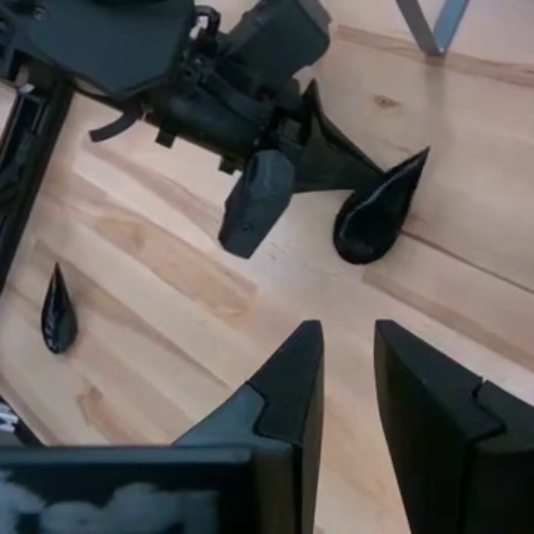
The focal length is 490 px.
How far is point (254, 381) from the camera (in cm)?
7.5
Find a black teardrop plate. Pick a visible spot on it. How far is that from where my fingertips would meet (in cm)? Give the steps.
Where the fingertips would meet: pixel (358, 345), depth ≈ 10.9 cm
Black teardrop plate: pixel (377, 209), depth ≈ 34.2 cm
Ahead = object depth - fingertip depth = 34.2 - 10.9 = 23.3 cm
Right of the fingertips ≈ 3.6 cm
Down from the fingertips ≈ -5.6 cm
Straight-line distance = √(ahead² + right² + down²) = √(23.3² + 3.6² + (-5.6)²) = 24.2 cm
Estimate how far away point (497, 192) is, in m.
0.319
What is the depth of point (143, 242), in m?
0.470
